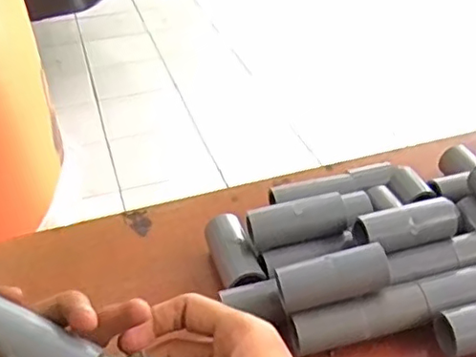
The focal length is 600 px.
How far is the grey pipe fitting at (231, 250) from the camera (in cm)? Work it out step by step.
Endpoints: (215, 216), (247, 284)
Physical size ≈ 5.5 cm
Apparent size = √((247 - 215)² + (284 - 216)²) = 75 px
Distance = focal length · physical size / apparent size = 600 · 5.5 / 75 = 44.0 cm
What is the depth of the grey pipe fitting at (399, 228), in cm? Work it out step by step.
Endpoints: (353, 239), (459, 214)
Physical size ≈ 7.6 cm
Apparent size = √((459 - 353)² + (239 - 214)²) = 109 px
Distance = focal length · physical size / apparent size = 600 · 7.6 / 109 = 41.8 cm
